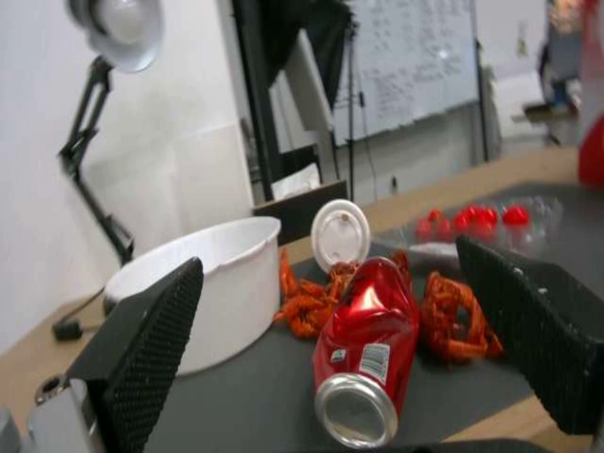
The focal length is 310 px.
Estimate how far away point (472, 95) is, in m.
2.770
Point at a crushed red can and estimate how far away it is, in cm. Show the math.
Position in the image: (368, 341)
Opposite edges: (318, 341), (411, 362)
Size in pixels = √((411 - 318)² + (362 - 341)²) = 95 px
Real size ≈ 7.1 cm
Distance from the camera = focal length × real size / size in pixels = 310 × 7.1 / 95 = 23.2 cm
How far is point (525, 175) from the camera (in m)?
0.735
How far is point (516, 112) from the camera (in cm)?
183.9
